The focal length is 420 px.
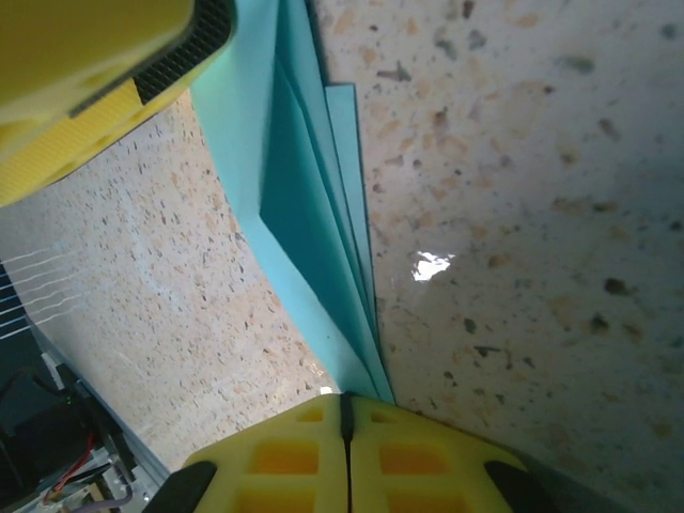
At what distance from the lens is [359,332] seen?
0.263 feet

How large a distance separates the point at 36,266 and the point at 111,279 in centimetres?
22.9

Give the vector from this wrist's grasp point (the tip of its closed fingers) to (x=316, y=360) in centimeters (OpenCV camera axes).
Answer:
(-0.8, -1.1, 0.5)

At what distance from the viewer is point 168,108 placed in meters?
0.102

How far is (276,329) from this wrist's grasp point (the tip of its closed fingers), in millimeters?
28

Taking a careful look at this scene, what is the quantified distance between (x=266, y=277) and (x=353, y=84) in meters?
0.049

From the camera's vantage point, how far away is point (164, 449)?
0.911 feet

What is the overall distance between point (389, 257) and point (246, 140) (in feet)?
0.118

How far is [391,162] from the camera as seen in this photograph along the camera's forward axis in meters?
0.062

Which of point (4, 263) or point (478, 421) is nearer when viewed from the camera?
point (478, 421)

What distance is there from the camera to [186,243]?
125mm

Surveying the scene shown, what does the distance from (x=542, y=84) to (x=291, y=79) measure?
0.127 feet

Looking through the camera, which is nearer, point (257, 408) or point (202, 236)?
point (202, 236)

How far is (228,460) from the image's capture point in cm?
6.3

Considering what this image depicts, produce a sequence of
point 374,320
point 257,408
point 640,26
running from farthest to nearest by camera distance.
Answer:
point 257,408 → point 374,320 → point 640,26

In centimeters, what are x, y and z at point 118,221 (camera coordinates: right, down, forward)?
(-8.8, -1.5, 16.2)

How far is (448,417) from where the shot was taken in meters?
0.075

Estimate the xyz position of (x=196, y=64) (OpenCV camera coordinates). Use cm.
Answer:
(-2.5, -3.4, 7.2)

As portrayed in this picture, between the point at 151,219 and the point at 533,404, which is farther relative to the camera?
the point at 151,219

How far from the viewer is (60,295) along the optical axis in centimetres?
33.4

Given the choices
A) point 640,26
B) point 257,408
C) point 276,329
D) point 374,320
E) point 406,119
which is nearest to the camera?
point 640,26

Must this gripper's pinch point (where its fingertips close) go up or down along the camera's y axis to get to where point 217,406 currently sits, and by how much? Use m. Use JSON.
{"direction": "down", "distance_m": 0.023}

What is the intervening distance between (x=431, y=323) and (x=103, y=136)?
68 millimetres

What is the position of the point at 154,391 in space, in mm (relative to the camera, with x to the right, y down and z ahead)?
(-105, 72, 230)

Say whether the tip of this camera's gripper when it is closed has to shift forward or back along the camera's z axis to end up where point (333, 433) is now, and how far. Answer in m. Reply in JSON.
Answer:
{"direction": "back", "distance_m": 0.022}

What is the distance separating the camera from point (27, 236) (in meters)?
0.342

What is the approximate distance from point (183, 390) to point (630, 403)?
180mm
